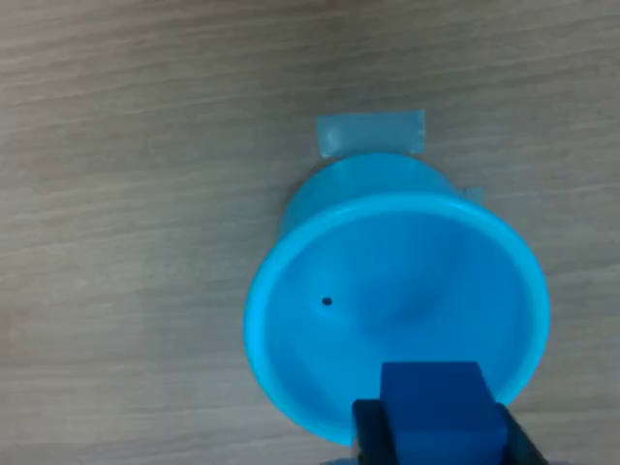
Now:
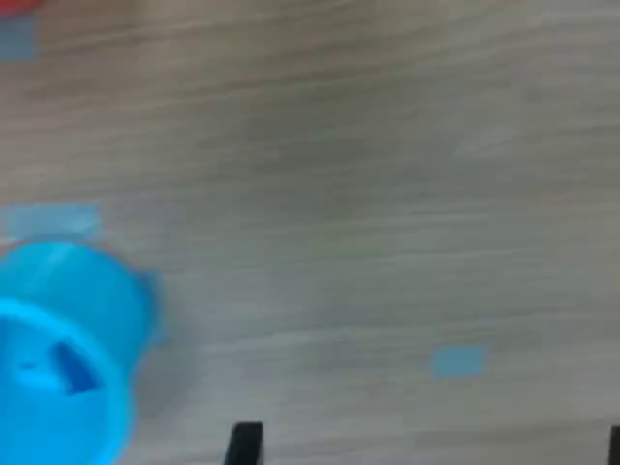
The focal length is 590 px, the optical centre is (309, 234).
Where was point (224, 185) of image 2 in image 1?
[579, 81]
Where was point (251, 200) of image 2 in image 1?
[607, 98]
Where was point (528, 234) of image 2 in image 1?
out of view
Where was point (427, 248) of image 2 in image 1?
out of view
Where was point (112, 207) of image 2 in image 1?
[442, 113]
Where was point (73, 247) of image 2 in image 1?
[399, 160]
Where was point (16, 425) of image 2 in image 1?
[330, 366]
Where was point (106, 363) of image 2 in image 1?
[527, 276]
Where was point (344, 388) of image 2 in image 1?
out of view
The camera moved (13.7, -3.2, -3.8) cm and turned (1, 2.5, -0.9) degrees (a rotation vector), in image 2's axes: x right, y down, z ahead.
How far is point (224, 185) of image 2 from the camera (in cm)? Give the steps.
Match in image 1: (579, 81)
Lens distortion: small
Without the rotation = (579, 81) rotated by (-1, -2.5, 0.9) degrees = (550, 99)
Shift in x = 550 − 224 = 326 px
Pixels from centre = 550 − 309 = 241 px
Depth = (focal length × move right − pixels from centre × move ahead) / shift = (590 × 13.7 − 241 × (-3.8)) / 326 = (8083 − (-915.8)) / 326 = 8998.8 / 326 = 27.6 cm
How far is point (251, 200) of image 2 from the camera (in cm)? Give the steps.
Match in image 1: (607, 98)
Lens distortion: small
Without the rotation = (607, 98) rotated by (-1, -2.5, 0.9) degrees = (576, 116)
Shift in x = 576 − 251 = 325 px
Pixels from centre = 576 − 309 = 267 px
Depth = (focal length × move right − pixels from centre × move ahead) / shift = (590 × 13.7 − 267 × (-3.8)) / 325 = (8083 − (-1014.6)) / 325 = 9097.6 / 325 = 28.0 cm
